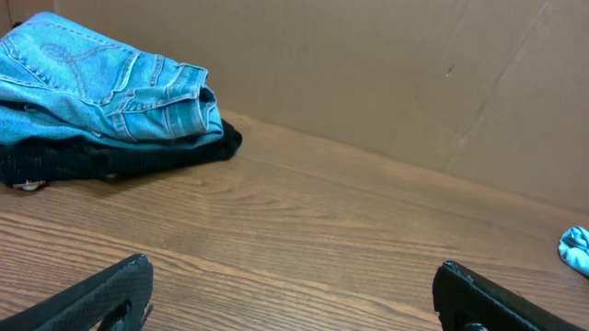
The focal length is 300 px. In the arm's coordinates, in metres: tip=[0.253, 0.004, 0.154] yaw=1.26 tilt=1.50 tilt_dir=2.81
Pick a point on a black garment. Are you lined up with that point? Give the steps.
Black garment: pixel (40, 160)
Where the gripper would land if it went straight down: below the picture
Gap right in the picture ≈ -0.222 m
Gap up in the picture ≈ 0.189 m
Picture right, in the arm's axes = (cos(yaw), sin(yaw)) = (cos(1.26), sin(1.26)) = (0.306, 0.952)
Picture up, in the arm's axes = (-sin(yaw), cos(yaw)) = (-0.952, 0.306)
Move = gap right · picture right + gap up · picture up = -0.222 · (0.306, 0.952) + 0.189 · (-0.952, 0.306) = (-0.248, -0.154) m
New position = tip + move = (0.253, 0.004) + (-0.248, -0.154) = (0.005, -0.150) m
Distance to move = √((-0.248)² + (-0.154)²) = 0.292 m
Lined up (within 0.02 m)? 0.292 ≥ 0.02, so no
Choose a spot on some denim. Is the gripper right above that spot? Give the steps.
Denim: pixel (101, 91)
Where the gripper would land if it went straight down: below the picture
Gap right in the picture ≈ -0.229 m
Gap up in the picture ≈ 0.312 m
Picture right, in the arm's axes = (cos(yaw), sin(yaw)) = (cos(1.26), sin(1.26)) = (0.306, 0.952)
Picture up, in the arm's axes = (-sin(yaw), cos(yaw)) = (-0.952, 0.306)
Move = gap right · picture right + gap up · picture up = -0.229 · (0.306, 0.952) + 0.312 · (-0.952, 0.306) = (-0.367, -0.123) m
New position = tip + move = (0.253, 0.004) + (-0.367, -0.123) = (-0.114, -0.119) m
Distance to move = √((-0.367)² + (-0.123)²) = 0.387 m
Lined up (within 0.02 m)? 0.387 ≥ 0.02, so no
